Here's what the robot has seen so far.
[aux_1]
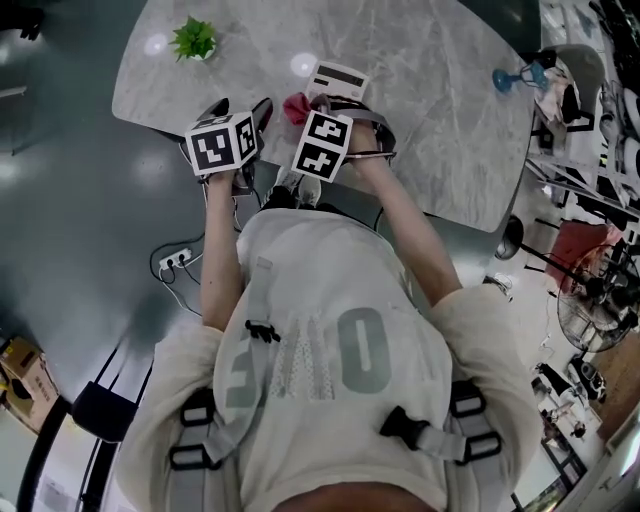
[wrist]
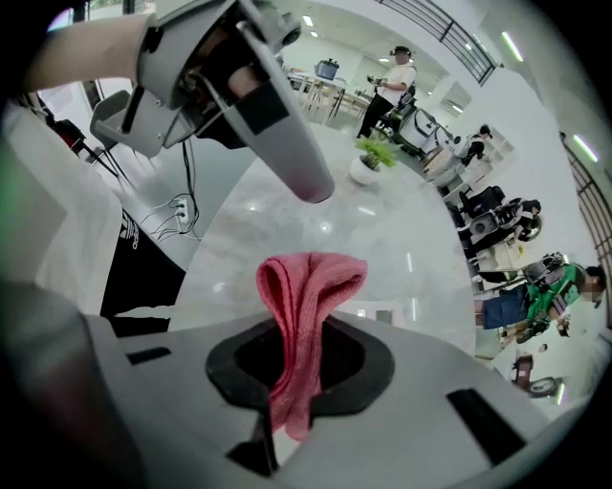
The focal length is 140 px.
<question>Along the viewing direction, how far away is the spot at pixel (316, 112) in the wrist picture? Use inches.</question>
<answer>85.7</answer>
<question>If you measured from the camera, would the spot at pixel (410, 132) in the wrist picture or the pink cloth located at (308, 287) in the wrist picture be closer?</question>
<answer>pink cloth located at (308, 287) in the wrist picture</answer>
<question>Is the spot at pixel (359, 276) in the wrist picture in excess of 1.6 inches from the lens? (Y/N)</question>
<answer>Y</answer>
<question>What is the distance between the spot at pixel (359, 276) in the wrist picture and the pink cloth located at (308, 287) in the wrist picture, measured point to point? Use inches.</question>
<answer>1.4</answer>
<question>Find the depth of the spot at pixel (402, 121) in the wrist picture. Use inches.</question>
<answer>91.6</answer>
